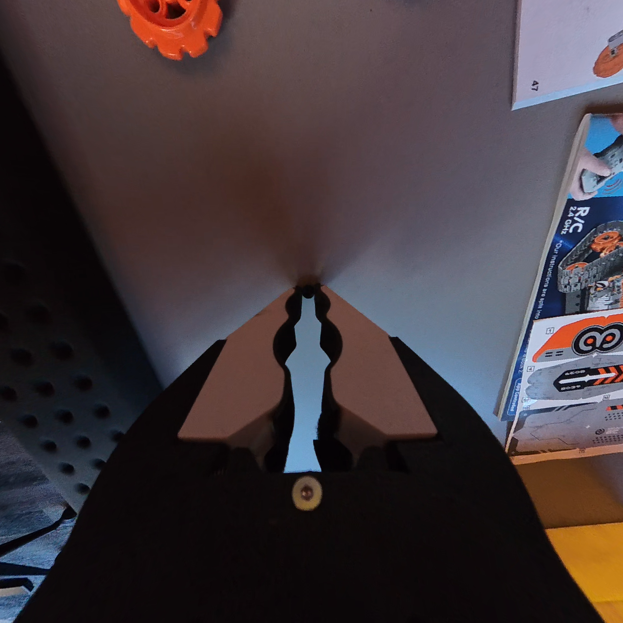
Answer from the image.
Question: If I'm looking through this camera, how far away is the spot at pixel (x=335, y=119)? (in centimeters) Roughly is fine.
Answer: 12 cm

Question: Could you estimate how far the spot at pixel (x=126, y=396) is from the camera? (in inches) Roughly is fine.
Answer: 6 in

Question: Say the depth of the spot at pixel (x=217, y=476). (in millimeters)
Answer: 53 mm

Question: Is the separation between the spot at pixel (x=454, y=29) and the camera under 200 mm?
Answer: Yes

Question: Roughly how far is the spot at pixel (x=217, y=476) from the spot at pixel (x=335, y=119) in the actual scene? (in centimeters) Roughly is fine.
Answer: 15 cm

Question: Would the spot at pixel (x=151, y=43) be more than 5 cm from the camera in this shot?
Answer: Yes

